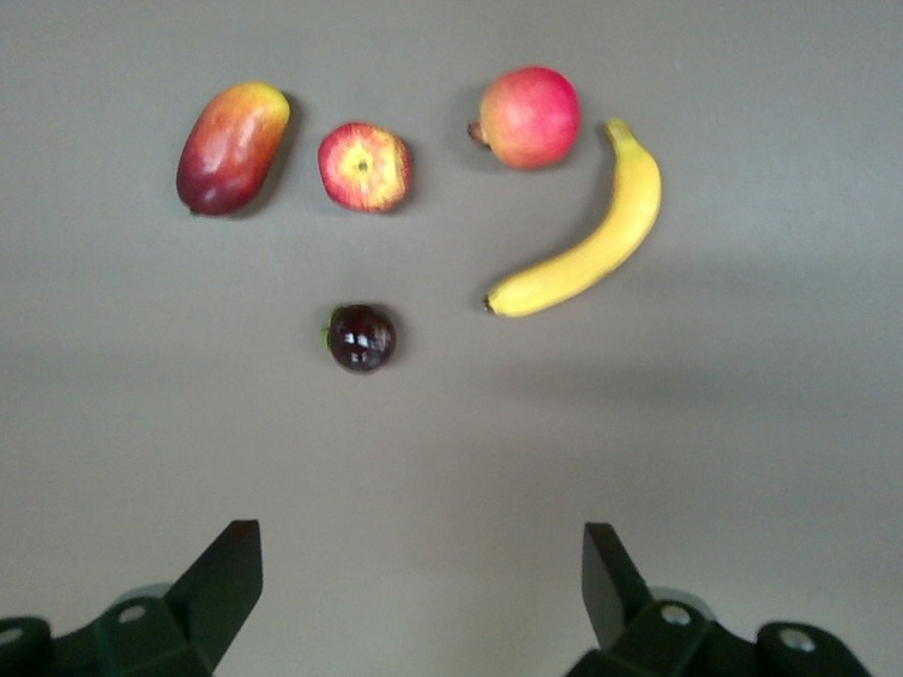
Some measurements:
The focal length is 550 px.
Q: If the plum at column 363, row 340 started tipping sideways toward the pinkish-red fruit at column 529, row 116, which side of the plum at column 363, row 340, left or right as the camera sees it, would need a brace?
A: right
Q: Picture a shutter sliding down over the image from the top. Which gets covered first: the mango at column 230, row 145 or the plum at column 363, row 340?
A: the mango
Q: Which way in the image would the mango at column 230, row 145 need to slide to cover the pinkish-red fruit at column 529, row 116, right or left?
A: right
Q: To separate the plum at column 363, row 340 from the gripper, is it good advice to move the plum at column 363, row 340 toward the camera image's left?
A: yes
